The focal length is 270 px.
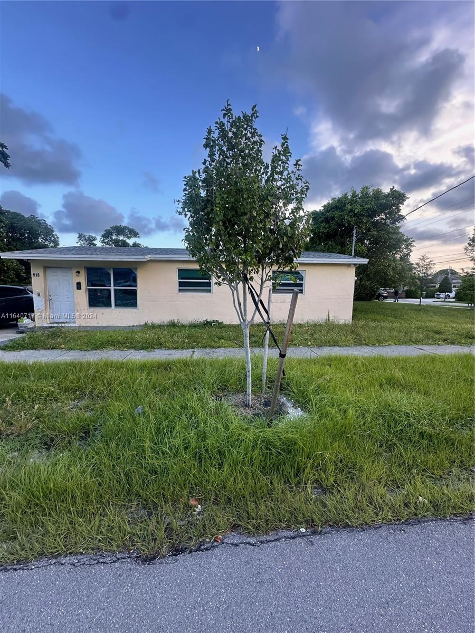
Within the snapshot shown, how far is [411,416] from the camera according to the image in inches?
115

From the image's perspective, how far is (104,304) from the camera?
973 cm

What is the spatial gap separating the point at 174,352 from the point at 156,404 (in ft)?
9.61

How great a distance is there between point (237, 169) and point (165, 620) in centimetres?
332

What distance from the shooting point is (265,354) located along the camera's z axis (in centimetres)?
324

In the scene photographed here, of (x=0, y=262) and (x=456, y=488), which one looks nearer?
(x=456, y=488)

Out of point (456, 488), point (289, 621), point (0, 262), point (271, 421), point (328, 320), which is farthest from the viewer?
point (0, 262)

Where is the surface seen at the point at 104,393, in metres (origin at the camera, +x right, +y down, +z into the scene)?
(-1.76, 1.02, 3.54)

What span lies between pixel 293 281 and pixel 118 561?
278cm

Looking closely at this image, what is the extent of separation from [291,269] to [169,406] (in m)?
2.13

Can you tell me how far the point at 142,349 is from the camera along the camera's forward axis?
6164 millimetres

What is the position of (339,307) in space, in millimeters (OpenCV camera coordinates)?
(3972, -340, 10469)

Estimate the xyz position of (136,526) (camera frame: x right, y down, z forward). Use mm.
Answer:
(-645, 1340, 1710)

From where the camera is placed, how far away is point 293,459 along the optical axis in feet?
7.47

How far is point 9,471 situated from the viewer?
209 cm

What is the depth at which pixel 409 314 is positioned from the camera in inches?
550

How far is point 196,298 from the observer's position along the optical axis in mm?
9867

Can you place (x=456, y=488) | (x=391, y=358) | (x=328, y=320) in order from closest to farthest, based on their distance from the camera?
1. (x=456, y=488)
2. (x=391, y=358)
3. (x=328, y=320)

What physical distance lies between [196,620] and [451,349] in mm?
7493

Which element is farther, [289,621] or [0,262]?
[0,262]

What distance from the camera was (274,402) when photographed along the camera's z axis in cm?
284

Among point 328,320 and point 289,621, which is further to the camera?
point 328,320

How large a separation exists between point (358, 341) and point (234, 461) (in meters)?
5.91
